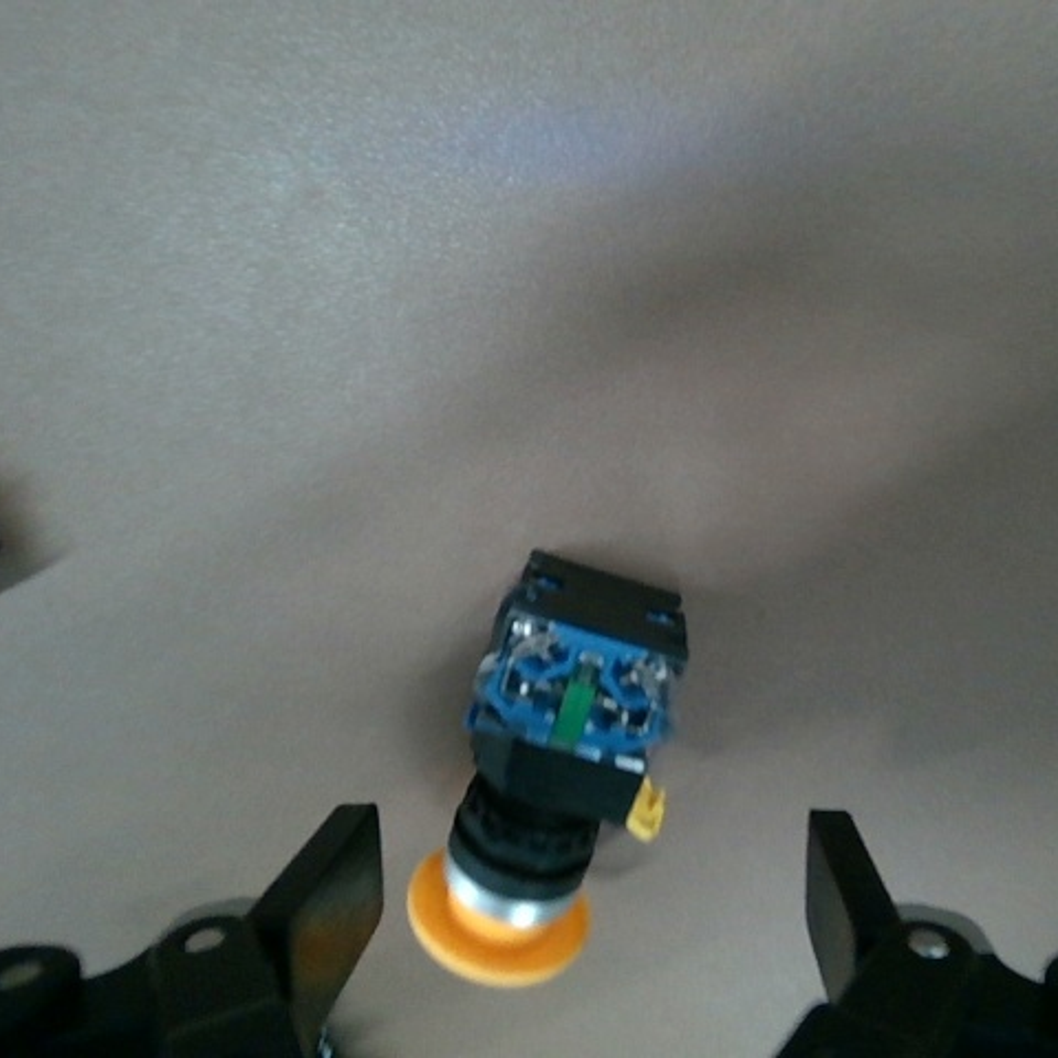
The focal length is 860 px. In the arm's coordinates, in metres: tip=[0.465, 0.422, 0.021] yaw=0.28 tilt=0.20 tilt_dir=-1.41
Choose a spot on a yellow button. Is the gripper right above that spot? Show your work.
Yellow button: pixel (567, 752)
Where the gripper would land: (601, 842)
Offset right in the picture: about -0.005 m
Offset up in the picture: about 0.023 m
Picture right, in the arm's axes = (cos(yaw), sin(yaw)) = (cos(0.28), sin(0.28)) = (0.961, 0.276)
Picture up, in the arm's axes = (-sin(yaw), cos(yaw)) = (-0.276, 0.961)
Move = offset right * picture right + offset up * picture up = -0.005 * (0.961, 0.276) + 0.023 * (-0.276, 0.961) = (-0.011, 0.021) m
New position = tip + move = (0.465, 0.422) + (-0.011, 0.021) = (0.454, 0.443) m
Length of the move = sqrt((-0.011)^2 + 0.021^2) = 0.024 m
Lined up (within 0.02 m)? 0.024 >= 0.02, so no
